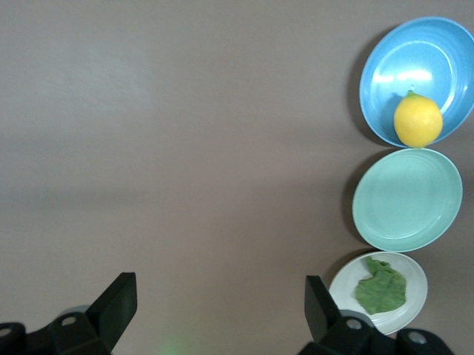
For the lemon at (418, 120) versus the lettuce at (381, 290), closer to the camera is the lemon.
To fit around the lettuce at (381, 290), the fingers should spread 102 millimetres.
